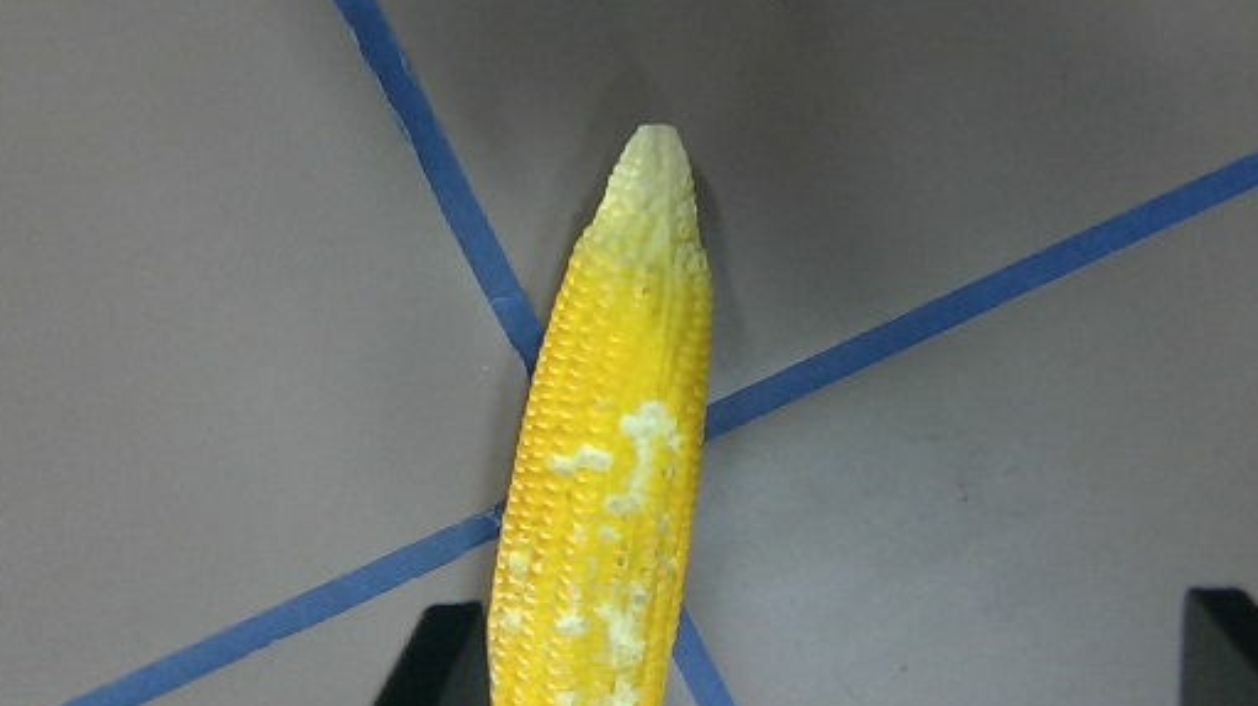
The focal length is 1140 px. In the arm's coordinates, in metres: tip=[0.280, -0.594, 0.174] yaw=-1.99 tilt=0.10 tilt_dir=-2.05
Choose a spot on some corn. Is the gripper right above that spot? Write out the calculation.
Corn: pixel (596, 527)
Spot straight below the gripper: (727, 344)
Error right in the picture ≈ -0.037 m
Error up in the picture ≈ -0.034 m
Picture right, in the arm's axes = (cos(yaw), sin(yaw)) = (cos(-1.99), sin(-1.99)) = (-0.407, -0.913)
Picture up, in the arm's axes = (-sin(yaw), cos(yaw)) = (0.913, -0.407)
Move = error right × picture right + error up × picture up = -0.037 × (-0.407, -0.913) + (-0.034) × (0.913, -0.407) = (-0.016, 0.048) m
New position = tip + move = (0.280, -0.594) + (-0.016, 0.048) = (0.264, -0.546) m
Distance to move = √((-0.016)² + 0.048²) = 0.051 m
Lined up (within 0.02 m)? 0.051 ≥ 0.02, so no
